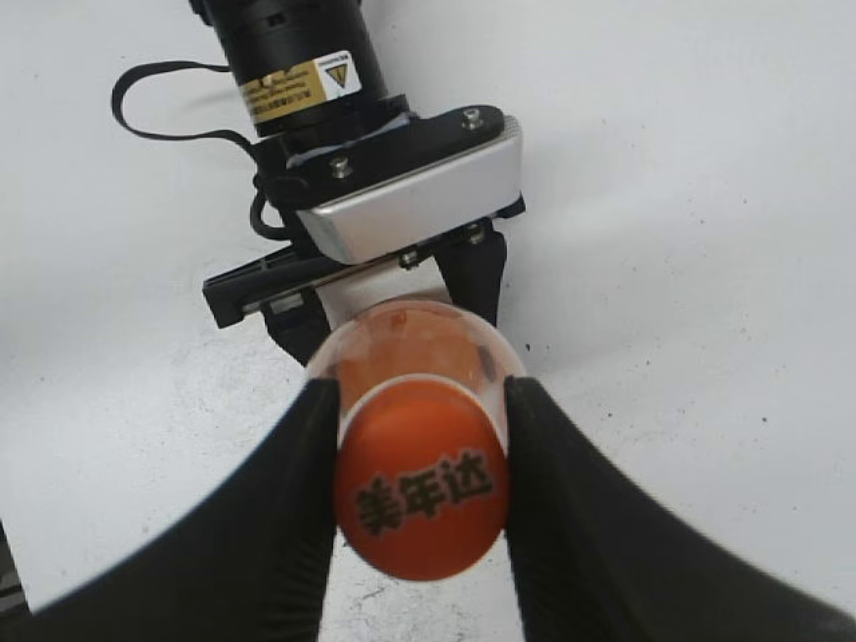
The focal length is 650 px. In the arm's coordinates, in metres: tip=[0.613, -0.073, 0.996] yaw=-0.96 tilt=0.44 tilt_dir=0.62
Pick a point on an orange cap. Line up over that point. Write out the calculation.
Orange cap: at (421, 492)
Going straight down, the gripper lands at: (424, 433)
Gap right in the image ≈ -0.001 m
Gap up in the image ≈ -0.004 m
Image right, in the arm's axes = (cos(yaw), sin(yaw)) = (cos(-0.96), sin(-0.96)) = (0.574, -0.819)
Image up, in the arm's axes = (-sin(yaw), cos(yaw)) = (0.819, 0.574)
Move = gap right × image right + gap up × image up = -0.001 × (0.574, -0.819) + (-0.004) × (0.819, 0.574) = (-0.004, -0.001) m
Target = tip + move = (0.613, -0.073) + (-0.004, -0.001) = (0.609, -0.074) m
Distance to move = √((-0.004)² + (-0.001)²) = 0.004 m
Lined up before the move (within 0.02 m)? 0.004 < 0.02, so yes
